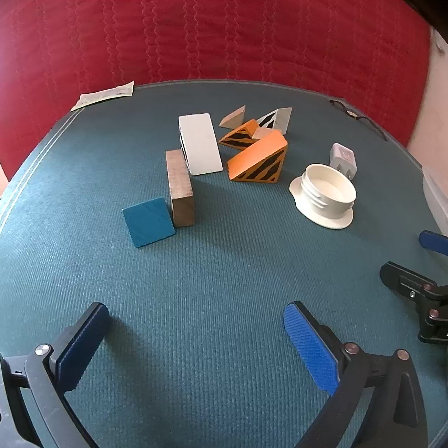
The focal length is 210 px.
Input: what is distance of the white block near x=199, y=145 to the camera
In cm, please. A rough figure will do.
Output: Somewhere near 18 cm.
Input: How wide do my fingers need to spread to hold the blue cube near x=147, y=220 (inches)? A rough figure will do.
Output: Around 1 in across.
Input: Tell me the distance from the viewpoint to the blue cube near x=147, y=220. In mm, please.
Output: I'd say 137 mm.
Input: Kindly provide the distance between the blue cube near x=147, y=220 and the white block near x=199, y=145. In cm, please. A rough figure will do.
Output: Close to 9 cm.
